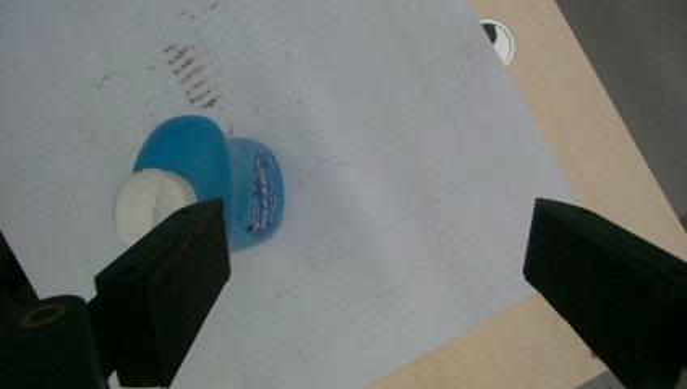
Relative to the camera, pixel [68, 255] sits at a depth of 13.4 inches.
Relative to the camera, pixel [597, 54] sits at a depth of 39.8 inches.
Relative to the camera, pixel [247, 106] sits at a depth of 13.3 inches.
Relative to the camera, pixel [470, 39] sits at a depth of 13.3 inches.
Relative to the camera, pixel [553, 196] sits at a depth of 13.4 inches.
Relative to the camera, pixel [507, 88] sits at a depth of 13.3 inches.
